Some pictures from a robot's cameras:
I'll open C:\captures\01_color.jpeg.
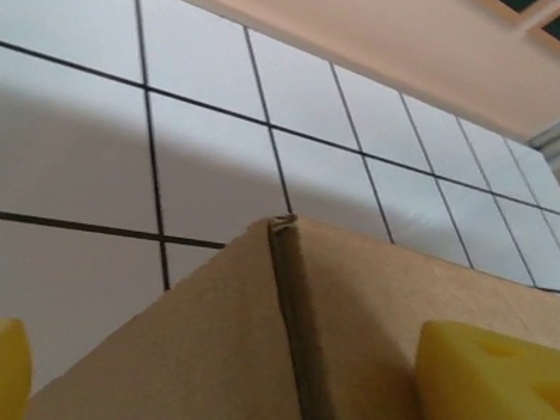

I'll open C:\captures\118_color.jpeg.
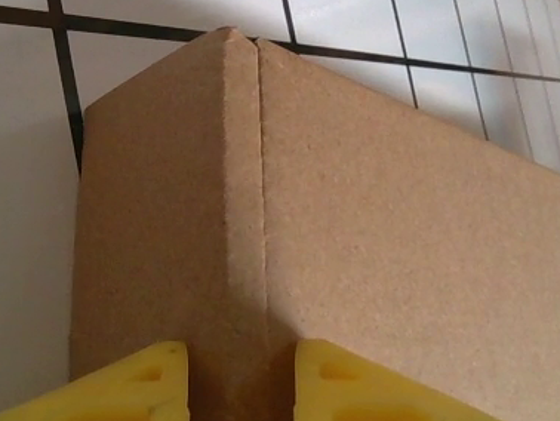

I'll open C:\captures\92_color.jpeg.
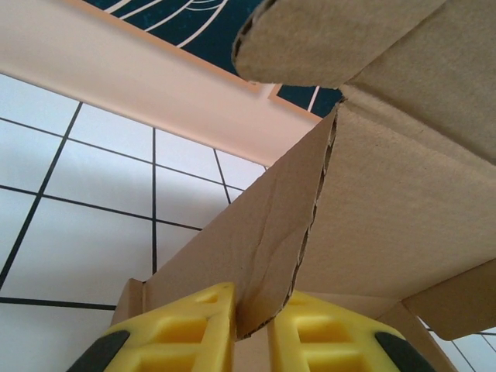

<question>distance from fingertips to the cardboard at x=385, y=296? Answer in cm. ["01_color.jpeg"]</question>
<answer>3.2cm</answer>
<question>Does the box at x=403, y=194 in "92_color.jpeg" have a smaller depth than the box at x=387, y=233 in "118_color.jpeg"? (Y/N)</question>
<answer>N</answer>
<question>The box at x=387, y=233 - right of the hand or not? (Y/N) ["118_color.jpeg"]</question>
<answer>Y</answer>
